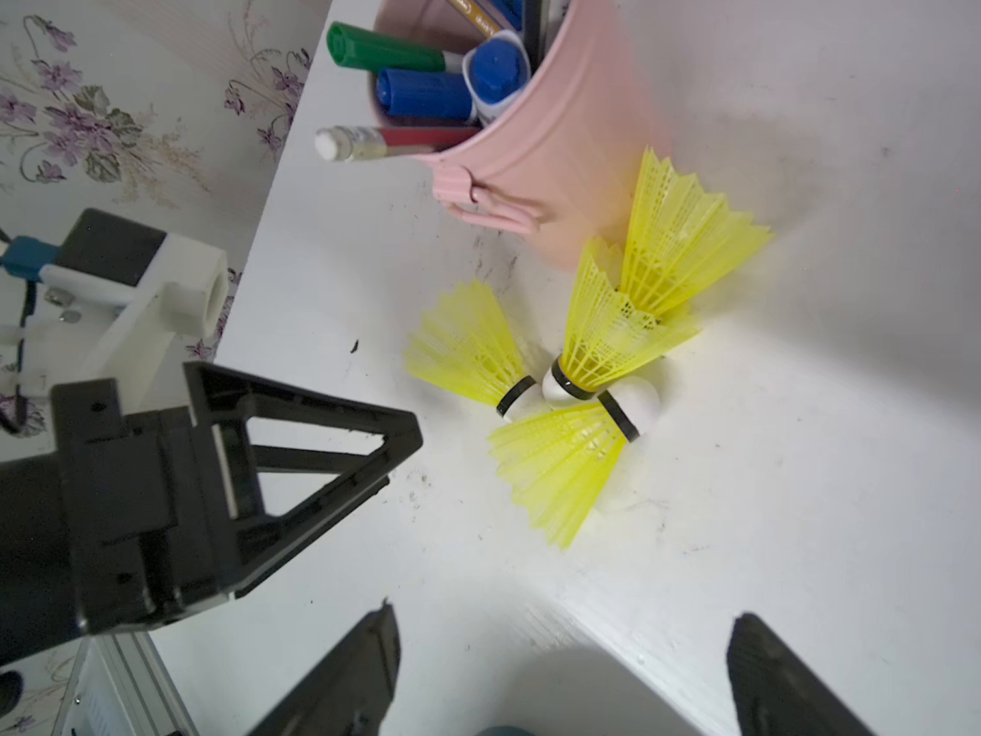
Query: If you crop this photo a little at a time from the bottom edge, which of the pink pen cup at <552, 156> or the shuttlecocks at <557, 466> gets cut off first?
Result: the shuttlecocks
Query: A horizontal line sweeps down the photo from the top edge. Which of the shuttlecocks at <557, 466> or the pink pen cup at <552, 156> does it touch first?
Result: the pink pen cup
